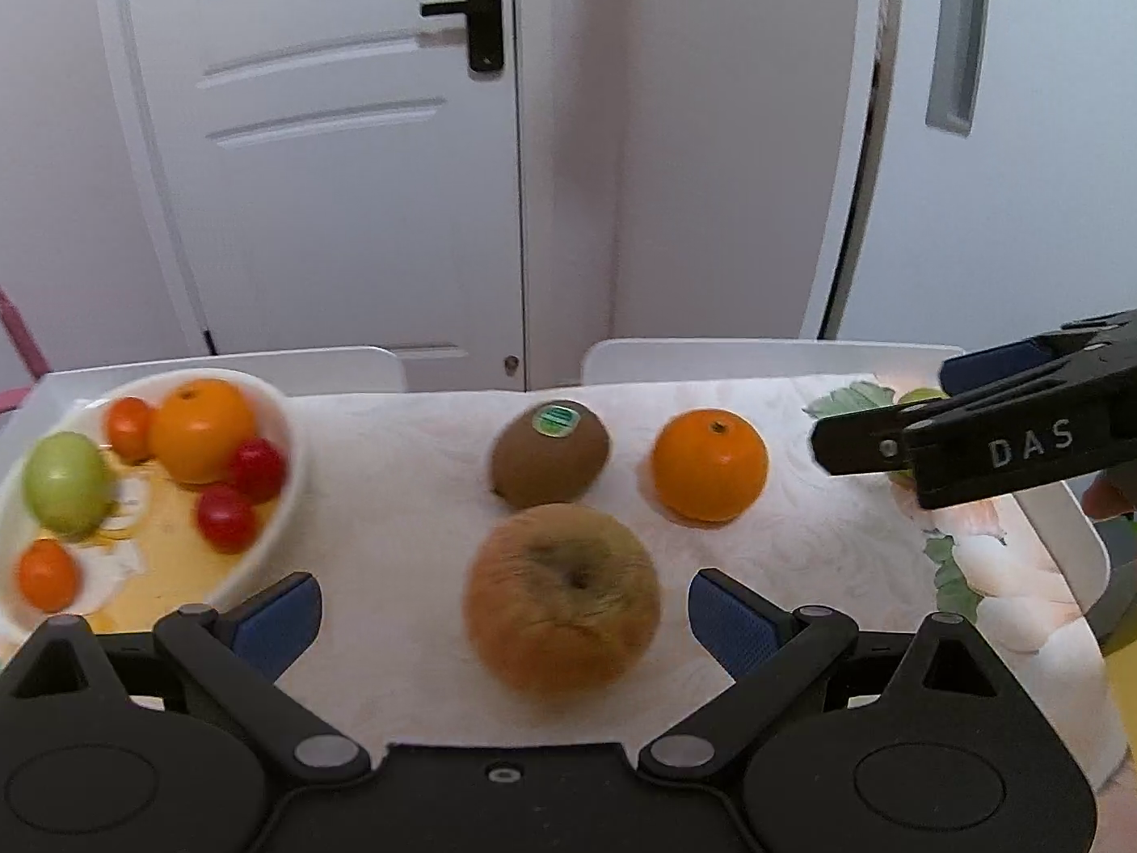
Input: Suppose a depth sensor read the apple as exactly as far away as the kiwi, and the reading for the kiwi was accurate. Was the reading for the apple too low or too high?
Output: too high
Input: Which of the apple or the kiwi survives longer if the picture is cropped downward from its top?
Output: the apple
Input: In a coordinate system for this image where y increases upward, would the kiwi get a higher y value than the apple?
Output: yes
